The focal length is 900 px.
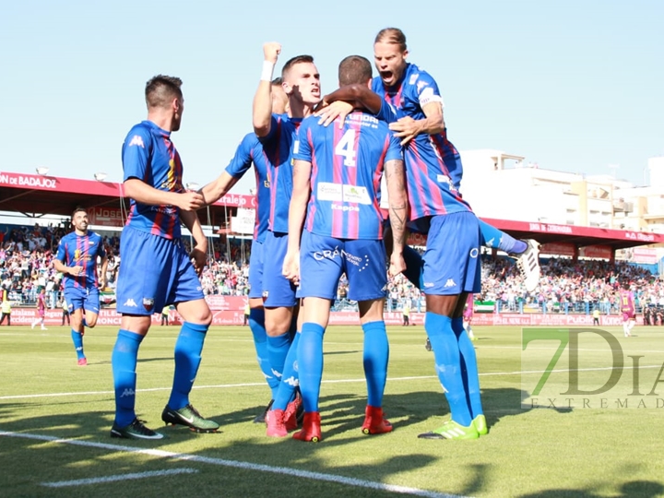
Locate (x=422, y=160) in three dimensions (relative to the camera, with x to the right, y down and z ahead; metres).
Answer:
(0.62, -0.60, 6.15)

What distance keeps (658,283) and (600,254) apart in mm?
7735

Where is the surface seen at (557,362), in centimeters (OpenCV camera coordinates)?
(329, 166, 1306)

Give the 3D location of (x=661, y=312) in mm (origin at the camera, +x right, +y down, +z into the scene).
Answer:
(20871, 3998, 56696)

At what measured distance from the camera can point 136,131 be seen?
19.0 ft

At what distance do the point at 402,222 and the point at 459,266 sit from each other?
19.2 inches

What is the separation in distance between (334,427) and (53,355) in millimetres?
10497

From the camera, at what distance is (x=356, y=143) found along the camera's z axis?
5757 mm

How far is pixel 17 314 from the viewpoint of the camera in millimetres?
37836

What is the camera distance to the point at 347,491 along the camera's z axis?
3742 mm

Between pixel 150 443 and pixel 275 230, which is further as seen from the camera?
pixel 275 230

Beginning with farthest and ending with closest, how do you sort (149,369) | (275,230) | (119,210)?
(119,210)
(149,369)
(275,230)

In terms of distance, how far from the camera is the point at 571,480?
4023 millimetres

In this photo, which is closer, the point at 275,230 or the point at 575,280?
the point at 275,230

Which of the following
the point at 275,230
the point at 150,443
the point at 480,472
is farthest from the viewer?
the point at 275,230

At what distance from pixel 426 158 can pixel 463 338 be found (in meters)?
1.28

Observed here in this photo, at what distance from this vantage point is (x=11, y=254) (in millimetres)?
43565

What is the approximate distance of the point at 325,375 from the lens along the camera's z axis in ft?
36.0

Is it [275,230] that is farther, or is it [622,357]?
[622,357]

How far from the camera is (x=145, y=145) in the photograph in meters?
5.77

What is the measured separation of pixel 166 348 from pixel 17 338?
20.2 feet

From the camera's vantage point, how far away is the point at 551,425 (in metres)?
6.00

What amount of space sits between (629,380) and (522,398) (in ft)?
8.29
